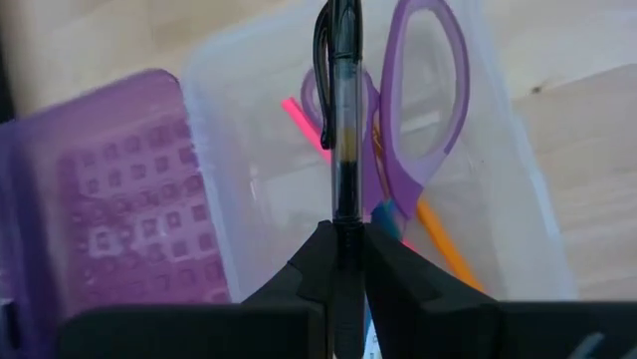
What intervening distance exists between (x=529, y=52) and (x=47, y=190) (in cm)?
28.7

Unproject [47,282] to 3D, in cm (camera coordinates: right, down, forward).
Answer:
(-17.1, 6.3, 19.9)

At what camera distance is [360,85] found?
0.102 m

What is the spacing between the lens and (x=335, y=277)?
83 mm

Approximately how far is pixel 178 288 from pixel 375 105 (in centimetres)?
15.0

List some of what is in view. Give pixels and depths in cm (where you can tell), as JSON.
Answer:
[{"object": "pink pencil", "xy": [303, 122], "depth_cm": 17.3}, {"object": "orange pencil", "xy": [449, 248], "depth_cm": 15.9}, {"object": "clear case", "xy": [498, 130]}, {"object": "purple-handled scissors", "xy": [423, 100], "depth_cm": 16.4}, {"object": "black pen", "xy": [342, 130], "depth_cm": 10.1}]

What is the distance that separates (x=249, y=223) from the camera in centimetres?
17.8

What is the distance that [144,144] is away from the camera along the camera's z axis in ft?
0.628

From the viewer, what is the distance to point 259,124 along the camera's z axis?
178 millimetres

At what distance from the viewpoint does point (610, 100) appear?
0.490ft

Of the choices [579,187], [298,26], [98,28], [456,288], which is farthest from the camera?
[98,28]

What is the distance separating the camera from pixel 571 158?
0.152 metres

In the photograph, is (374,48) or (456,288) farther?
(374,48)

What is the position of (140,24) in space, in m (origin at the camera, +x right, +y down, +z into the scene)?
(-0.111, -0.097, 0.196)

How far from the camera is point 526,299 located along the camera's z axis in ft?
0.523

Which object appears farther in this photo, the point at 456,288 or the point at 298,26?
the point at 298,26

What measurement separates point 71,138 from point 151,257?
0.304 ft
